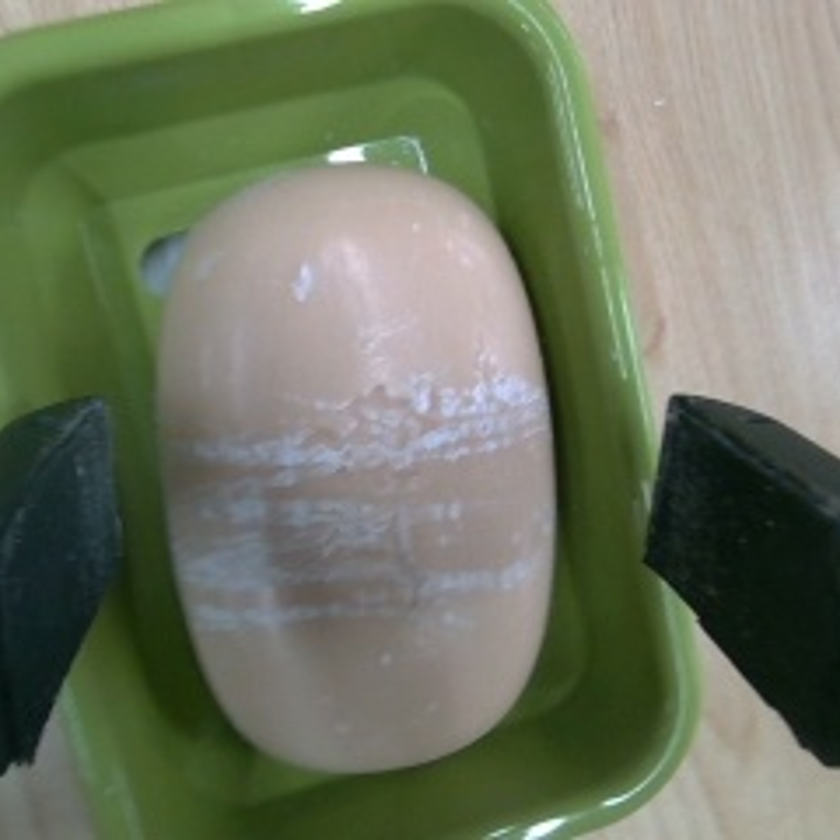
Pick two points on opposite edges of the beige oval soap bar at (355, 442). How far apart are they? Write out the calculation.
Actual span ≈ 7.1 cm
Endpoints: (335, 170), (381, 767)
Span in the image = √((381 - 335)² + (767 - 170)²) = 599 px
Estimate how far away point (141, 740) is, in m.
0.112
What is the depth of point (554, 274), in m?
0.112
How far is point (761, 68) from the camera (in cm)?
14.2
